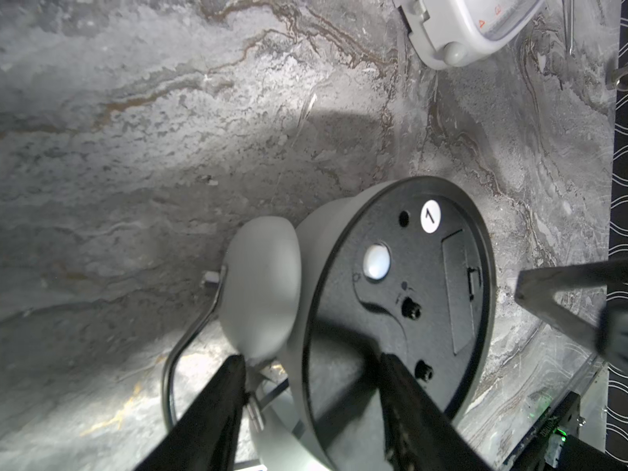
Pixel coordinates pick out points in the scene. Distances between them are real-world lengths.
| Distance (the spot at (139, 119), the spot at (326, 105)) | 0.087 m. |
| the spot at (139, 119) observed depth | 0.097 m. |
| nearer to lens (the spot at (326, 105) / the spot at (211, 174)) | The spot at (211, 174). |
| nearer of the spot at (141, 428) and the spot at (457, 30) | The spot at (141, 428). |
| measured depth of the spot at (586, 24) | 0.329 m. |
| the spot at (362, 451) depth from viewpoint | 0.099 m. |
